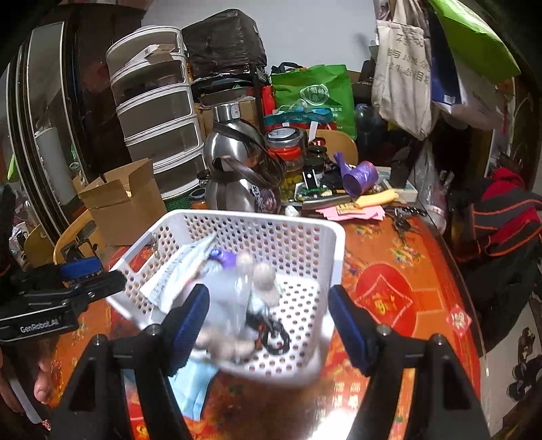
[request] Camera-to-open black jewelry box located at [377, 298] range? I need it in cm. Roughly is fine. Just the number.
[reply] no open black jewelry box in view
[request] How far is the white perforated basket located at [335, 257] from where the picture was taken? I need it in cm. Roughly is fine. Just the number.
[reply] 22
[request] How far does the point at [440, 293] lie from the point of view of this shot? I need it in cm. Roughly is fine. Just the number.
[reply] 27
[request] Depth check: which is nearer the camera, the point at [405, 176] or the point at [378, 133]?
[reply] point at [405, 176]
